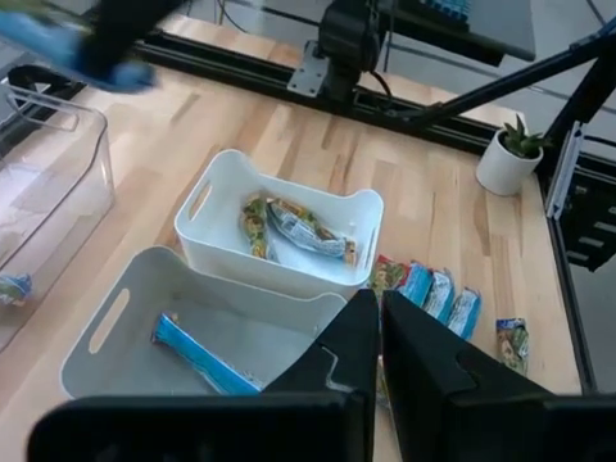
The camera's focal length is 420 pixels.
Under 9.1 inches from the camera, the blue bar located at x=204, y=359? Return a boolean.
False
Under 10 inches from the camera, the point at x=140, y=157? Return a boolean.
False
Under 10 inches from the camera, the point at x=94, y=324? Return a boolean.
False
